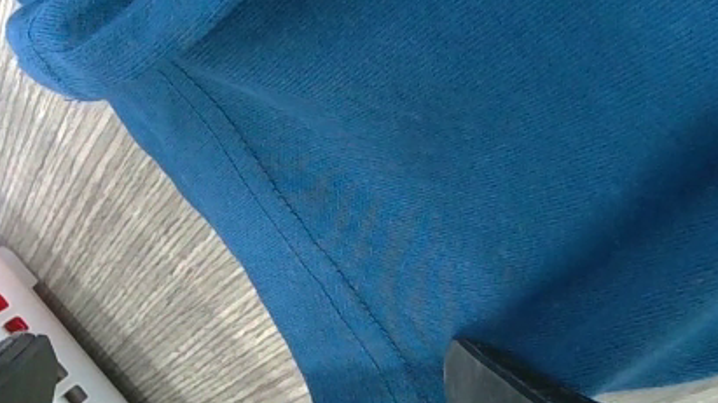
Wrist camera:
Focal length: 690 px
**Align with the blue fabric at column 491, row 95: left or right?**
right

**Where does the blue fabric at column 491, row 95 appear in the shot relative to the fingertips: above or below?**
above

